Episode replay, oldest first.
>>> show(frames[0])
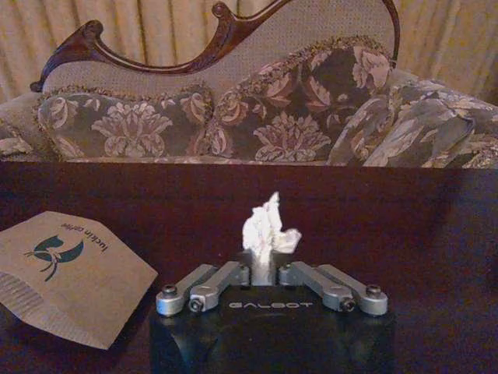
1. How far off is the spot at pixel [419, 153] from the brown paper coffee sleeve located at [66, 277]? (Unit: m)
0.766 m
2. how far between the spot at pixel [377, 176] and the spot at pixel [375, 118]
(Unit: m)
0.636 m
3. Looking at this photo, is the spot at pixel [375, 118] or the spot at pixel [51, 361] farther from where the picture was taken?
The spot at pixel [375, 118]
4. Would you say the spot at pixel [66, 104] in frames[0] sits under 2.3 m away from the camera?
Yes
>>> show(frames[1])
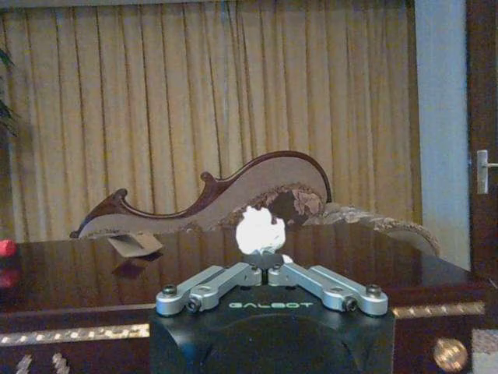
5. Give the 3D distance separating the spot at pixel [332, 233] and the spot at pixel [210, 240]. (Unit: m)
0.285 m
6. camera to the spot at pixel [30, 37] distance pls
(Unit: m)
2.377 m
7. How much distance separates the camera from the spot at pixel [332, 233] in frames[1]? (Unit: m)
0.719 m
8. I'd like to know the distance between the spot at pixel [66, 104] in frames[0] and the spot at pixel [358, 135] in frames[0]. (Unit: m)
1.095 m
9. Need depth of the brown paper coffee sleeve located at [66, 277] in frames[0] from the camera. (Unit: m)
0.165 m
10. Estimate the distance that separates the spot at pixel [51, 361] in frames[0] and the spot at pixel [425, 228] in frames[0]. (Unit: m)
0.289 m
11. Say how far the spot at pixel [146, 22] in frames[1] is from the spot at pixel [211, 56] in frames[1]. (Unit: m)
0.584 m
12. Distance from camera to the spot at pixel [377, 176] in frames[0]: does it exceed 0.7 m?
No
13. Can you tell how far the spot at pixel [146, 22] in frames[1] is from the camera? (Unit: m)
2.408 m
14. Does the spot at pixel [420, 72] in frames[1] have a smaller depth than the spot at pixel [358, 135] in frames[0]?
No
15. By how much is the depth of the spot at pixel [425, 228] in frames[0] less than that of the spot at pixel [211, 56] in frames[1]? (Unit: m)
2.176 m
